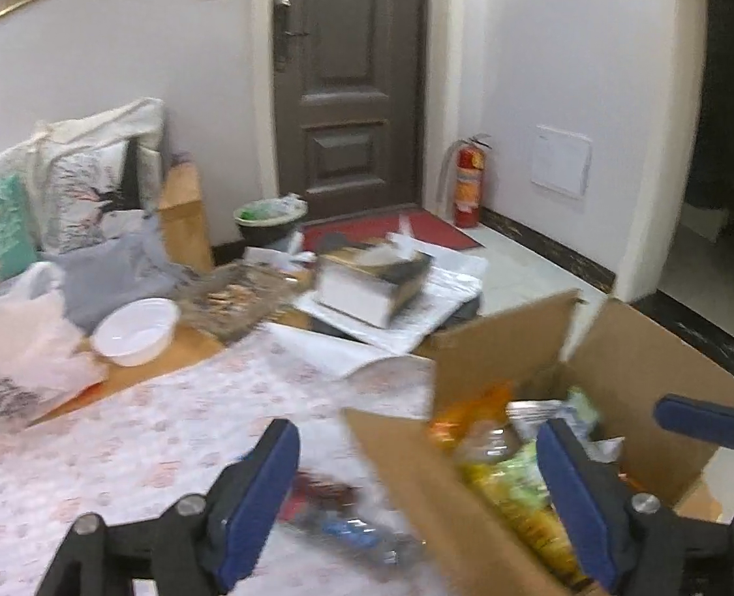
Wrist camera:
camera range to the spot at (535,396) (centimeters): 31.2
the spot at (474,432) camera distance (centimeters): 26.1
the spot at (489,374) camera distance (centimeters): 27.0
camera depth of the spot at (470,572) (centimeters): 14.0
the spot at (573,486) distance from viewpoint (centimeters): 8.1
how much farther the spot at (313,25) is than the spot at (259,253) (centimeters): 34.3
